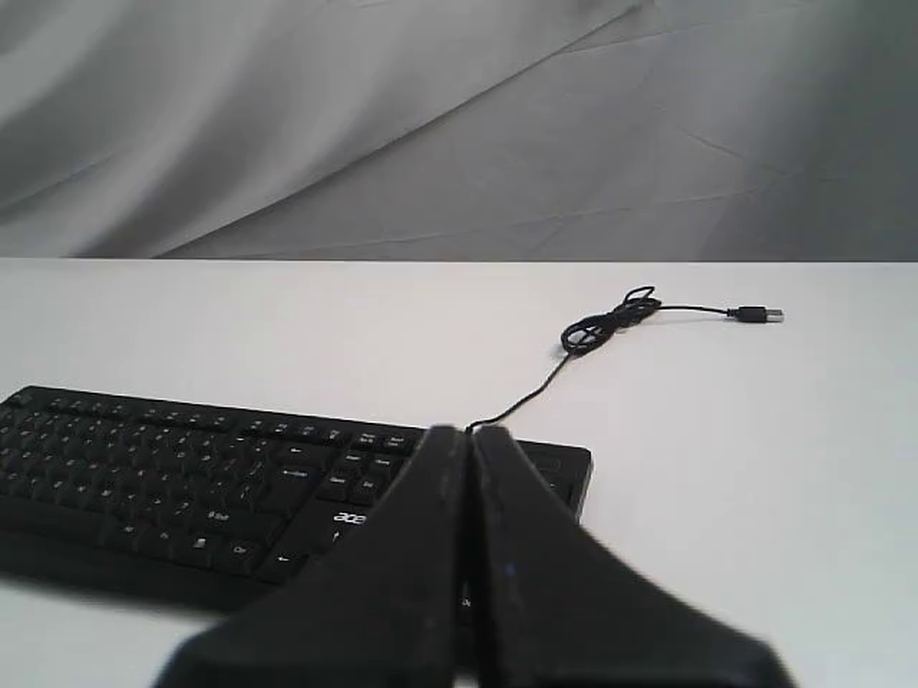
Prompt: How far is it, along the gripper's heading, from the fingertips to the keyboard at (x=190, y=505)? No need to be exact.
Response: 236 millimetres forward.

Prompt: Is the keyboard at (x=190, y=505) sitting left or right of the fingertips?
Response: Easy: left.

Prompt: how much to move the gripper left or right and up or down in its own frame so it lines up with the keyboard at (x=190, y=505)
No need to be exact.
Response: Go 148 millimetres left and 164 millimetres down.

